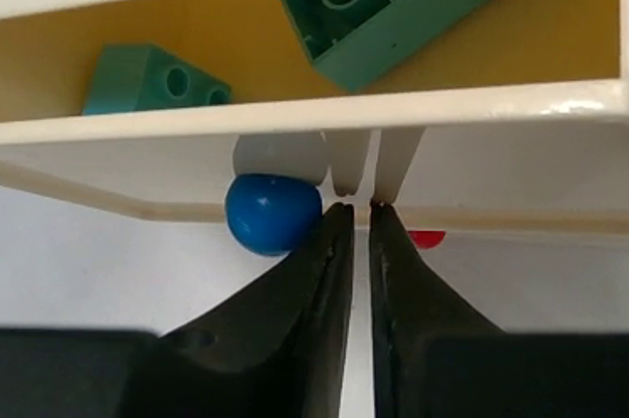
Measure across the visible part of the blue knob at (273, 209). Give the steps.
Real size ≈ 1.7 cm
Edges: (273, 176), (273, 255)
Apparent size = 255 - 176 = 79 px
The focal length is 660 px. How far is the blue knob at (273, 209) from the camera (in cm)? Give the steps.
Depth = focal length · real size / apparent size = 660 · 1.7 / 79 = 14.2 cm
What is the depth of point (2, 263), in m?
0.476
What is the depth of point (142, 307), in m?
0.404
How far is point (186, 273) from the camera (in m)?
0.395
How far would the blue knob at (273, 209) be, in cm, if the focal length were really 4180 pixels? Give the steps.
Depth = focal length · real size / apparent size = 4180 · 1.7 / 79 = 89.9 cm
